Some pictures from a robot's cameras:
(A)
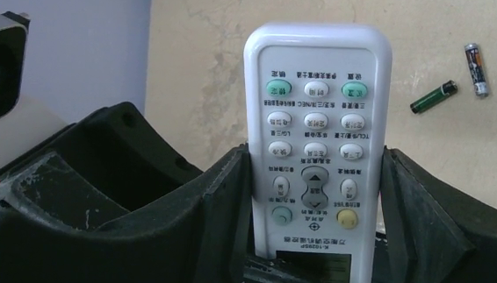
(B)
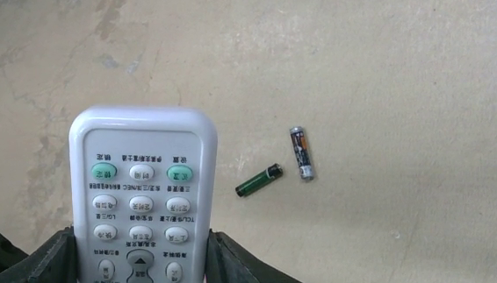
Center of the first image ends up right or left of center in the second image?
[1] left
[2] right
1
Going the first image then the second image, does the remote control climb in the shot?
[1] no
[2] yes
1
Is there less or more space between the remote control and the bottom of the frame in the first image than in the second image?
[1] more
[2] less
1
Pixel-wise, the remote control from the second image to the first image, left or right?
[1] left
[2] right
2
